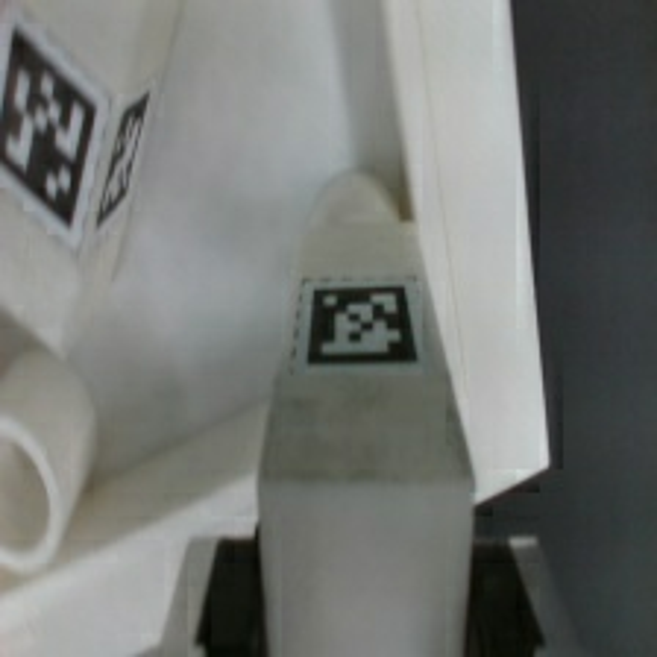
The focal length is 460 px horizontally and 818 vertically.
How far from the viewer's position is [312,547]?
0.206 ft

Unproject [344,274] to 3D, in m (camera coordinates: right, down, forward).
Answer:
(0.002, -0.006, 0.093)

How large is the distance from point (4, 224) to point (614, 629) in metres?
0.228

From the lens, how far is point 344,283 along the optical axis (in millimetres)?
91

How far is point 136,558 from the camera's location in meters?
0.147

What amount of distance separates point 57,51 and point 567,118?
141 mm

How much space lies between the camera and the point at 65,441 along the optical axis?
149 mm

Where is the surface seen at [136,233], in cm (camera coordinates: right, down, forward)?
(-6.4, -1.7, 15.1)

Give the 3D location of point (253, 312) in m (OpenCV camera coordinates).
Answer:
(-0.027, -0.002, 0.156)

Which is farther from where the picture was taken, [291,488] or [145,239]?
[145,239]

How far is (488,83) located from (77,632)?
158 millimetres

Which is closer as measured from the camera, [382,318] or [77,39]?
[382,318]

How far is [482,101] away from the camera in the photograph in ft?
0.370

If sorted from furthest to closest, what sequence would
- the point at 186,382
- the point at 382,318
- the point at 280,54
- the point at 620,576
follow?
the point at 620,576 > the point at 186,382 > the point at 280,54 > the point at 382,318

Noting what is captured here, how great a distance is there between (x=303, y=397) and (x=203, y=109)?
9.1 centimetres

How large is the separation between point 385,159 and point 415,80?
1.24 inches

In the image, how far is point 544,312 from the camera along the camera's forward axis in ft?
0.517

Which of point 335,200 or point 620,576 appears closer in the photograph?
point 335,200

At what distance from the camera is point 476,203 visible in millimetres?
119

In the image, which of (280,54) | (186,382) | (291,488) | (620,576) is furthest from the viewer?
(620,576)

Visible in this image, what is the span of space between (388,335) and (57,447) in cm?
11.7

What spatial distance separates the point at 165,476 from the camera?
15.9 centimetres

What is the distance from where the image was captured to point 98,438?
0.166m
